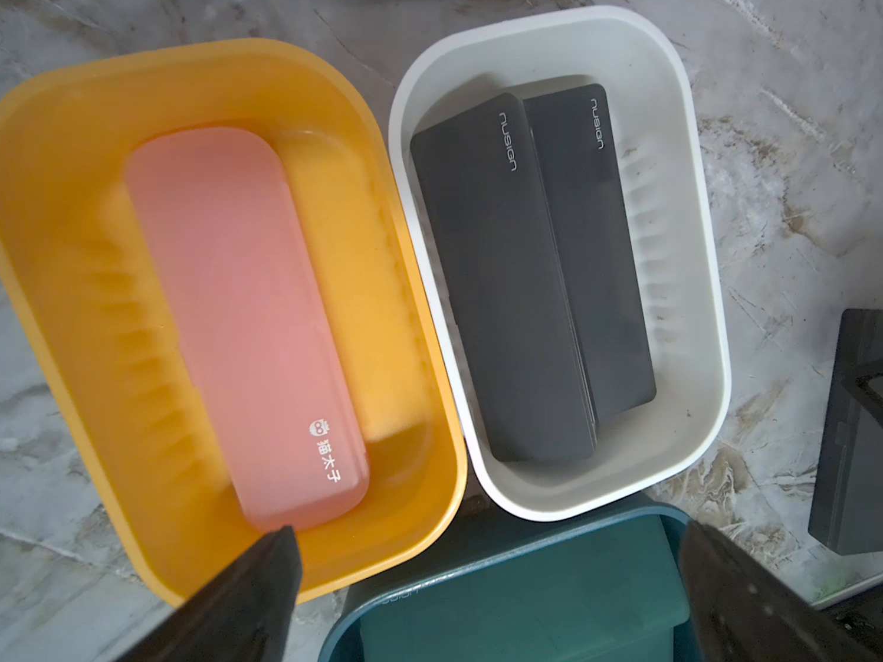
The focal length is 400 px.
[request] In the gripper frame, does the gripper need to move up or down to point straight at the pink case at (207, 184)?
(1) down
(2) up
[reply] (2) up
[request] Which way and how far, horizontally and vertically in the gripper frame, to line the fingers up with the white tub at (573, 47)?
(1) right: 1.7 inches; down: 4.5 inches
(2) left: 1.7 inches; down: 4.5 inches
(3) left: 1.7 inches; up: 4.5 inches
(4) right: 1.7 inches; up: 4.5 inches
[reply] (4) right: 1.7 inches; up: 4.5 inches
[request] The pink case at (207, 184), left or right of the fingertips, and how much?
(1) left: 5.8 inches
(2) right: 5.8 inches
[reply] (1) left: 5.8 inches
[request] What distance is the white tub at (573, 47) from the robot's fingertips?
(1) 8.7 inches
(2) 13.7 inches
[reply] (1) 8.7 inches
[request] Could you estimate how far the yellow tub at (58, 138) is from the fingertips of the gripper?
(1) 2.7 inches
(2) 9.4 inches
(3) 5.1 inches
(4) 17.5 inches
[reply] (2) 9.4 inches
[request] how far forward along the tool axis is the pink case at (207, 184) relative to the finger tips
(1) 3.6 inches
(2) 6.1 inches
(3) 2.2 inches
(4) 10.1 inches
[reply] (2) 6.1 inches
